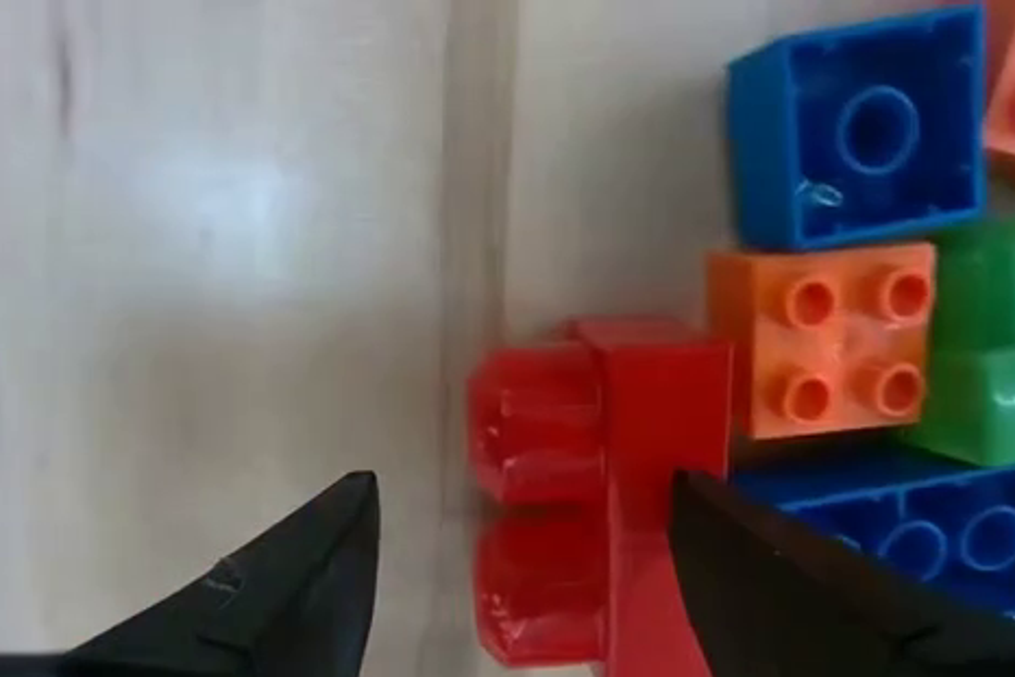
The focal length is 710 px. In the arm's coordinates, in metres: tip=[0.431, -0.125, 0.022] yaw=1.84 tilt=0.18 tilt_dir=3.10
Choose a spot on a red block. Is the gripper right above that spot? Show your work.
Red block: pixel (597, 512)
Where the gripper would land: (536, 490)
Gap right in the image ≈ 0.010 m
Gap up in the image ≈ -0.005 m
Image right, in the arm's axes = (cos(yaw), sin(yaw)) = (cos(1.84), sin(1.84)) = (-0.266, 0.964)
Image up, in the arm's axes = (-sin(yaw), cos(yaw)) = (-0.964, -0.266)
Move = gap right × image right + gap up × image up = 0.010 × (-0.266, 0.964) + (-0.005) × (-0.964, -0.266) = (0.002, 0.011) m
Target = tip + move = (0.431, -0.125) + (0.002, 0.011) = (0.433, -0.114) m
Distance to move = √(0.002² + 0.011²) = 0.011 m
Lined up (within 0.02 m)? 0.011 < 0.02, so yes
